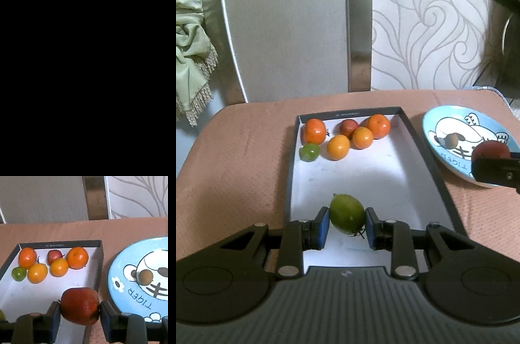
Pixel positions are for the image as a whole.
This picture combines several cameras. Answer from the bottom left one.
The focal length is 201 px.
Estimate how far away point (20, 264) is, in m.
0.374
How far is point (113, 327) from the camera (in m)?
0.095
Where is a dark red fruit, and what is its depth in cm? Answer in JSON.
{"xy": [80, 306], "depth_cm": 13.3}
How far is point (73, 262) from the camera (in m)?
0.353
